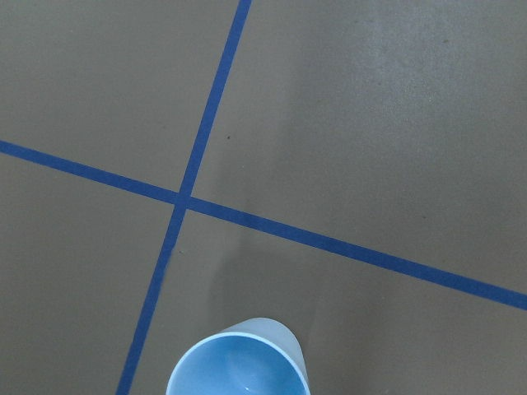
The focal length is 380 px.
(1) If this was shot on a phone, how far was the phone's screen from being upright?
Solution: 80 degrees
